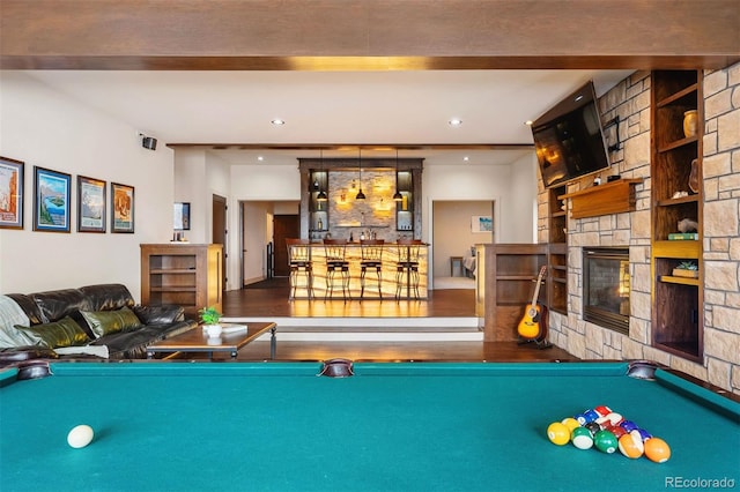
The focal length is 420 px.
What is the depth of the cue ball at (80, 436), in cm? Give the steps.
Endpoints: (66, 436), (94, 436)
True size ≈ 7.5 cm
Size in the image = 94 − 66 = 28 px
Depth = focal length × true size / size in the image = 420 × 7.5 / 28 = 112.5 cm
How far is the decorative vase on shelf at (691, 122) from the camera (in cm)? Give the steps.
Endpoints: (690, 110), (689, 137)
True size ≈ 21.1 cm
Size in the image = √((690 − 689)² + (137 − 110)²) = 27 px
Depth = focal length × true size / size in the image = 420 × 21.1 / 27 = 328.2 cm
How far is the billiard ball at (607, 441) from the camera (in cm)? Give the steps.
Endpoints: (593, 441), (617, 441)
True size ≈ 6.4 cm
Size in the image = 617 − 593 = 24 px
Depth = focal length × true size / size in the image = 420 × 6.4 / 24 = 112.0 cm
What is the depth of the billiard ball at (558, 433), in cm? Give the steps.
Endpoints: (546, 433), (571, 433)
True size ≈ 6.9 cm
Size in the image = 571 − 546 = 25 px
Depth = focal length × true size / size in the image = 420 × 6.9 / 25 = 115.9 cm
